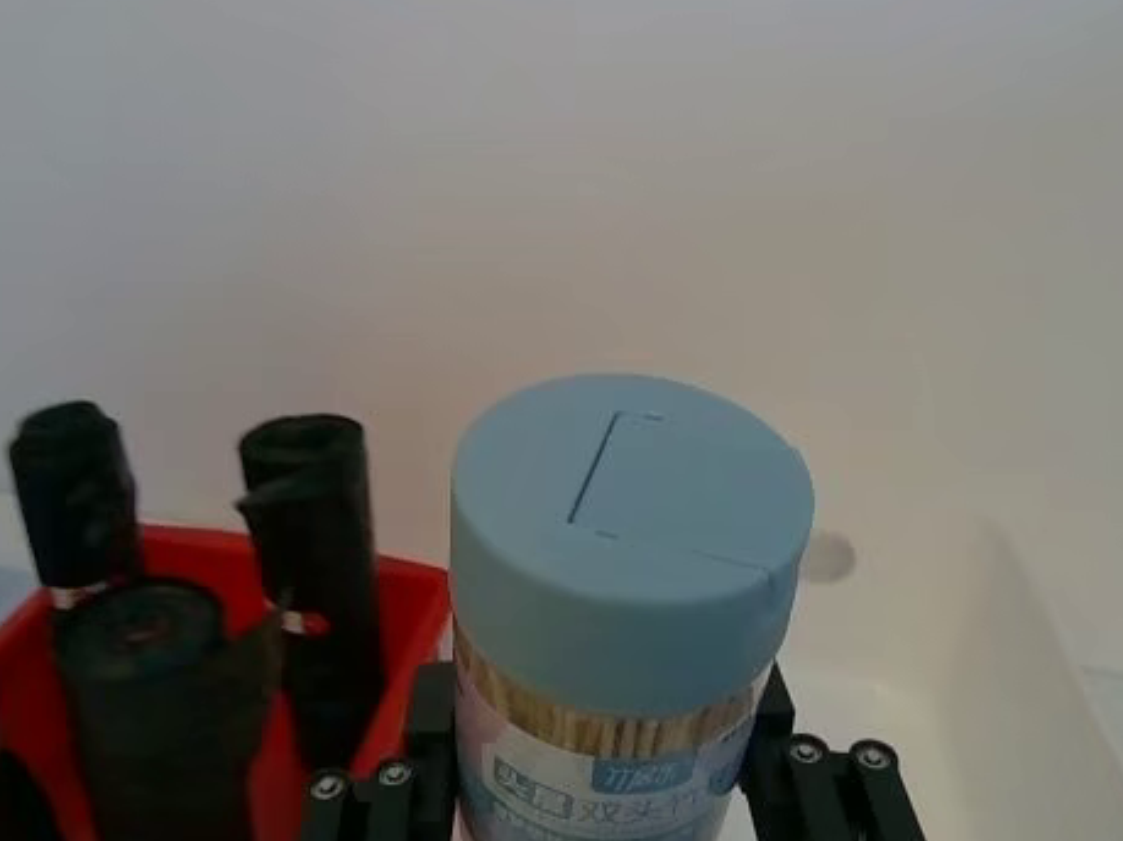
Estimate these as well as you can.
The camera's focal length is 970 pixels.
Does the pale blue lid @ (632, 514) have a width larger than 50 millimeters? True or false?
false

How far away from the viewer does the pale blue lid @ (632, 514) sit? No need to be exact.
11 centimeters from the camera.

